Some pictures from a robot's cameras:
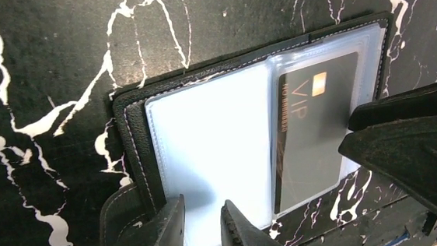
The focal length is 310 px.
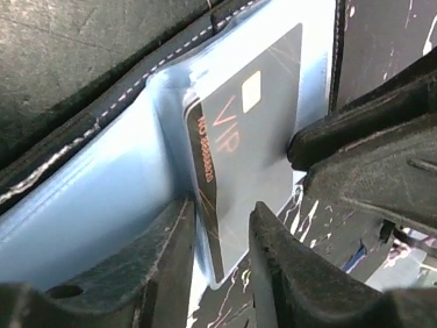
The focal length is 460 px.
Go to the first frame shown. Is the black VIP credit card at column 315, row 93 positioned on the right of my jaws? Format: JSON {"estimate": true}
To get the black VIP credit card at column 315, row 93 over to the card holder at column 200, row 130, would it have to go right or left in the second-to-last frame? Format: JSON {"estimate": "left"}
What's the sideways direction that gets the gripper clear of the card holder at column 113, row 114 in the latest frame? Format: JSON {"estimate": "right"}
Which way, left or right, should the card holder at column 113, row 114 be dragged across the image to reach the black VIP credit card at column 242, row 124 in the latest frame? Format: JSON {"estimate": "right"}
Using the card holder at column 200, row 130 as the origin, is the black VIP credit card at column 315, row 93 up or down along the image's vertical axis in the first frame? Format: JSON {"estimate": "up"}
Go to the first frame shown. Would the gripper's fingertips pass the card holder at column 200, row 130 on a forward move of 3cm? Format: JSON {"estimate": true}
